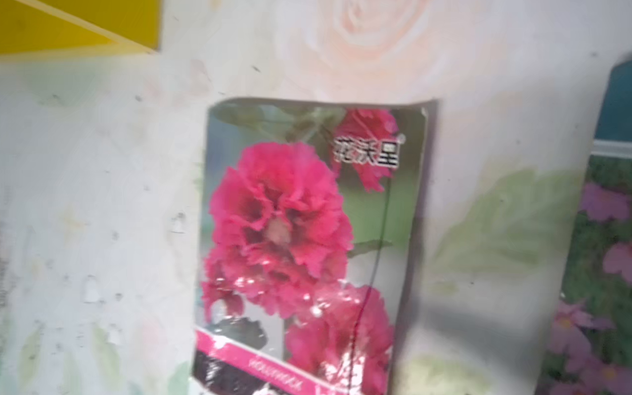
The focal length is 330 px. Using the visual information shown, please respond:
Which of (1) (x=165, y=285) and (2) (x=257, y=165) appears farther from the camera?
(1) (x=165, y=285)

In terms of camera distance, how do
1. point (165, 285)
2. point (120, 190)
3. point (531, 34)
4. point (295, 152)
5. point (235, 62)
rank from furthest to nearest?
point (120, 190) > point (165, 285) > point (235, 62) > point (295, 152) > point (531, 34)

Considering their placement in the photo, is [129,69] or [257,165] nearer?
[257,165]

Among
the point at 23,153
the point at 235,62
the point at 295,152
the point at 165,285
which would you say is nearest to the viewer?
the point at 295,152

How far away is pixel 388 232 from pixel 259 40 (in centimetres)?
10.4

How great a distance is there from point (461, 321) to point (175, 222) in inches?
6.15

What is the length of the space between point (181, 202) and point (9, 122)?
0.690ft

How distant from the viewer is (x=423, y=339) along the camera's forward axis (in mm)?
116

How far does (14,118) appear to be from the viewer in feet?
0.999

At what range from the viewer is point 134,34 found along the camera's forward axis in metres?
0.193

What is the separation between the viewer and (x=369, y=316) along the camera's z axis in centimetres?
12.7

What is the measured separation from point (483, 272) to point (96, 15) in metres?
0.201

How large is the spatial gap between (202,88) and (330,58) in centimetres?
7.6

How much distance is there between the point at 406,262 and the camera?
0.120 metres

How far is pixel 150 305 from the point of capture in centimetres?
21.0

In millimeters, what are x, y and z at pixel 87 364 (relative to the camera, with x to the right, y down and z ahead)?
(-154, 108, 249)

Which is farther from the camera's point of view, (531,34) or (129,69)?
(129,69)

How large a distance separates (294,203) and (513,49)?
9.8cm

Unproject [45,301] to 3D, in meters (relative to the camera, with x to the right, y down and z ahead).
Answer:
(-0.199, 0.074, 0.281)

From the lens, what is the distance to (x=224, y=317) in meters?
0.173

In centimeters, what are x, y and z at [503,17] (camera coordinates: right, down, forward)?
(6.2, -5.5, 10.5)

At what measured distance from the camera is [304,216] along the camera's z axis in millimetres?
146

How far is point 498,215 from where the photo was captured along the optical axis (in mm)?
103
